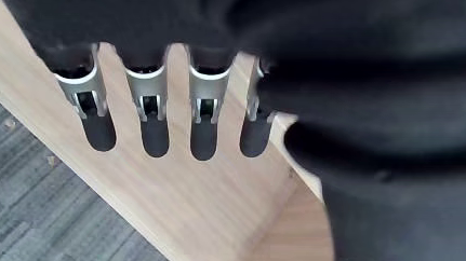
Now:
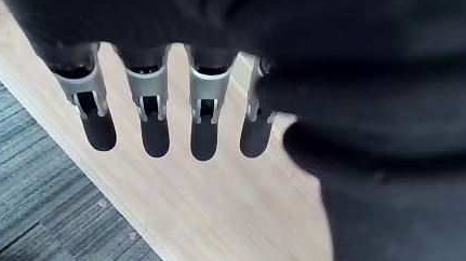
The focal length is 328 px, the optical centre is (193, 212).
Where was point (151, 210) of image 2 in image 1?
[68, 129]
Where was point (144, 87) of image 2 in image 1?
on the gripper
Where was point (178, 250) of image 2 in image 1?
[103, 173]
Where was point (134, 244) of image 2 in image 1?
[54, 169]
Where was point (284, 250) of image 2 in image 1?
[218, 170]
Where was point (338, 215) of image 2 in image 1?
on the gripper
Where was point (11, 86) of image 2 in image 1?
out of view
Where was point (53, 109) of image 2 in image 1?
out of view
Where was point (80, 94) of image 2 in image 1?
on the gripper
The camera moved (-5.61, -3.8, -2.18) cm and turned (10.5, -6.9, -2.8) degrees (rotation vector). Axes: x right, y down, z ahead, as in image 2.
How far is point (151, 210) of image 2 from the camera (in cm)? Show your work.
Same point in image 1: (68, 129)
Lens distortion: small
Without the rotation = (68, 129) rotated by (-10.5, 6.9, 2.8) degrees = (117, 188)
Disparity in x = 117 − 151 = -34 px
Pixels from centre = 117 − 193 = -76 px
Depth = (focal length × move right − pixels from centre × move ahead) ÷ disparity = (328 × (-5.61) − (-76) × (-2.18)) ÷ (-34) = (-1840.08 − 165.68) ÷ (-34) = -2005.76 ÷ (-34) = 59.0 cm
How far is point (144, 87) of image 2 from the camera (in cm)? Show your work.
Same point in image 1: it moves with the camera, so can't triangulate
Depth by eye ≈ 13.6 cm
